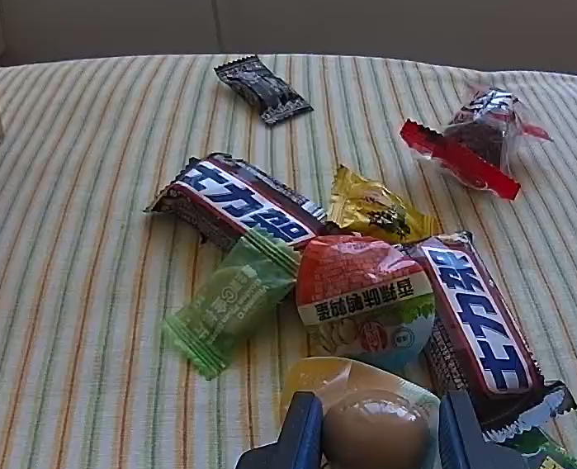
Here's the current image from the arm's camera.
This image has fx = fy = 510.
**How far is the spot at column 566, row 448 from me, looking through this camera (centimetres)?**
around 13.1 cm

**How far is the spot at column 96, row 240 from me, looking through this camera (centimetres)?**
around 18.4 cm

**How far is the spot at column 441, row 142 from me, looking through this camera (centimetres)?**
around 20.5 cm

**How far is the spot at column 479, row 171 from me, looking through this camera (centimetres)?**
around 20.0 cm

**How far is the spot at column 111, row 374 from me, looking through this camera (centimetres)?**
around 14.6 cm

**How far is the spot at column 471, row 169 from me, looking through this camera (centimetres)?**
around 20.1 cm

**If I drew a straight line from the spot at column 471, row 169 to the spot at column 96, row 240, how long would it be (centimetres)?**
around 15.3 cm

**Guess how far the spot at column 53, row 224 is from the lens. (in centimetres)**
around 18.9 cm

